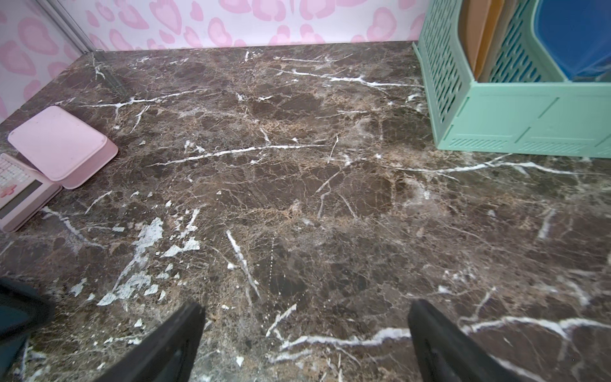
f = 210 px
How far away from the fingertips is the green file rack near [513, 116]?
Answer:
0.30 m
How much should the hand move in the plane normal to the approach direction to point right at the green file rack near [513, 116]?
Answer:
right 0.23 m and up 0.05 m
